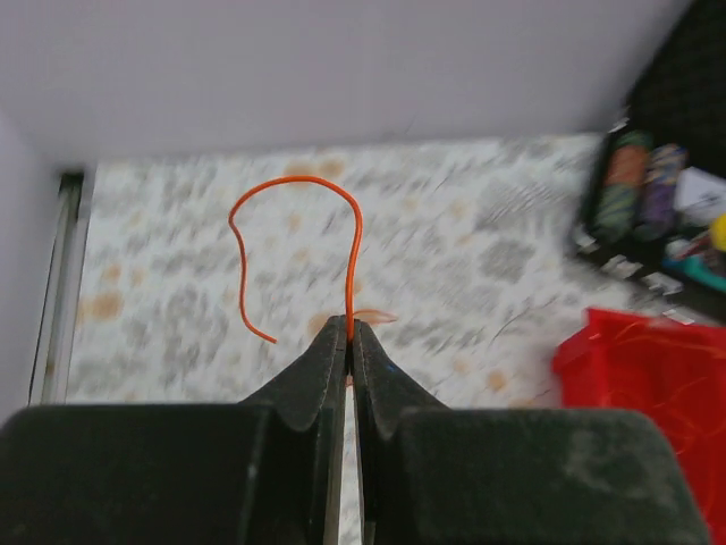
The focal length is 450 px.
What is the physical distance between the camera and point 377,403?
0.078m

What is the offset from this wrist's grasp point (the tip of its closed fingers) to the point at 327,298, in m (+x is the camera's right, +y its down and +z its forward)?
(-0.026, 0.004, 0.304)

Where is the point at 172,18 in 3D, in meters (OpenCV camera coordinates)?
(-0.169, -0.240, 0.410)

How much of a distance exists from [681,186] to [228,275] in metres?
0.530

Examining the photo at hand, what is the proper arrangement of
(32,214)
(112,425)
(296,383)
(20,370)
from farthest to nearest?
1. (32,214)
2. (20,370)
3. (296,383)
4. (112,425)

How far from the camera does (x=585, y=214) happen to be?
498mm

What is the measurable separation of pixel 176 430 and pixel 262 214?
47.5 centimetres

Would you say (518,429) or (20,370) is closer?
(518,429)

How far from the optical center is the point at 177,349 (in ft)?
1.367

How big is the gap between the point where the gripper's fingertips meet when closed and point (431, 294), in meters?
0.325

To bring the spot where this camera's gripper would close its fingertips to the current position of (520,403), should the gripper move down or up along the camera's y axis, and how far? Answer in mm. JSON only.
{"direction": "down", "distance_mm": 102}

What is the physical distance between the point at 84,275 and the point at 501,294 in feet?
1.406

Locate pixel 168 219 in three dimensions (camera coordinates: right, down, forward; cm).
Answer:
(-20.1, -6.2, 48.0)

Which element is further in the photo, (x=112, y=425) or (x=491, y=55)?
(x=491, y=55)

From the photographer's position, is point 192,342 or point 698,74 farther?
point 698,74

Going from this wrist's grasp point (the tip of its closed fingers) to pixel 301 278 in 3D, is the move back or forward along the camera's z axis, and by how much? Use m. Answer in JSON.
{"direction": "forward", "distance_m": 0.311}

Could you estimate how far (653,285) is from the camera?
48.2cm

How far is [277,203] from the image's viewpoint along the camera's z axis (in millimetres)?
501

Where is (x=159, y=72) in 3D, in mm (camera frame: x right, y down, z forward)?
(-201, -210, 454)

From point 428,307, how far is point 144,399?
11.08 inches

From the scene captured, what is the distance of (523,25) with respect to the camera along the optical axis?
48.0 cm

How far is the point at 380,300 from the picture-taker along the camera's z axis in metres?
0.456

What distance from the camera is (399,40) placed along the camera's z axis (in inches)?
18.53

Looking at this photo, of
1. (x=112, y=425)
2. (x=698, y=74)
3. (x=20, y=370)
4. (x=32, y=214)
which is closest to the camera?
(x=112, y=425)

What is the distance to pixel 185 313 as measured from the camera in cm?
43.4

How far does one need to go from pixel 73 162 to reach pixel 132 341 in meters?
0.259

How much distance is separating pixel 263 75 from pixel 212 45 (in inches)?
2.35
